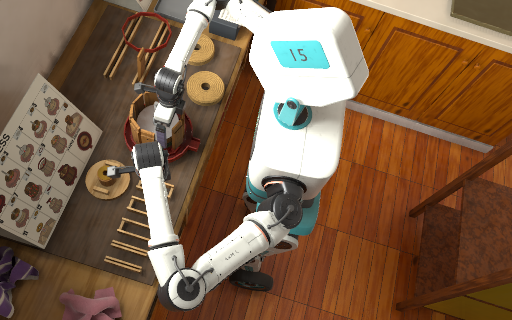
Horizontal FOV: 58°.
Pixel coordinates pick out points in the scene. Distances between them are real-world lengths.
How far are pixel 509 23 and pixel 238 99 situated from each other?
4.621 ft

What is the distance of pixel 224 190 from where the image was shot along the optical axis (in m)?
2.470

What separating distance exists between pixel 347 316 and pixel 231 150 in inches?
41.21

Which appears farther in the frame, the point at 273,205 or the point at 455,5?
the point at 455,5

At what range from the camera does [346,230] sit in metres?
2.477

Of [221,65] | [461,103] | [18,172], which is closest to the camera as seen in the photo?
[18,172]

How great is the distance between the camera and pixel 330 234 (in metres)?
2.455

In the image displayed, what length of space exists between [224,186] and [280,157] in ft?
4.529

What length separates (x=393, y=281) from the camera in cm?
240.0

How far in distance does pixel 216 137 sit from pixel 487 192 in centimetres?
134.1

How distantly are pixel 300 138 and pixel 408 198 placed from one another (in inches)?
65.15

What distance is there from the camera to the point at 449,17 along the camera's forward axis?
6.783 ft

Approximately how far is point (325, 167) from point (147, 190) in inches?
16.74

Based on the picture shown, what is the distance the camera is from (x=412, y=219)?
2.560 meters

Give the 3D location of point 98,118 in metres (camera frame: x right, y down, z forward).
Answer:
(-0.537, -0.142, 1.590)

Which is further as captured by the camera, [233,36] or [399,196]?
[399,196]

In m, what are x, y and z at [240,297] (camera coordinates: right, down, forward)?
(-0.075, 0.666, 2.257)

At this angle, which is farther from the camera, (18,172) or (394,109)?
(394,109)

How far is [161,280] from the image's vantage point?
964 millimetres

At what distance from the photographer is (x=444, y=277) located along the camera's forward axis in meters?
2.239

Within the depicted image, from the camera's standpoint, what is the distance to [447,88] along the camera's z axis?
2.419 metres

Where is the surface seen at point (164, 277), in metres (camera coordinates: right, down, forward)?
(-0.188, 0.242, 0.959)

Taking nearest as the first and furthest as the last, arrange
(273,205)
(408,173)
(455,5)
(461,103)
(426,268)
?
1. (273,205)
2. (455,5)
3. (426,268)
4. (461,103)
5. (408,173)
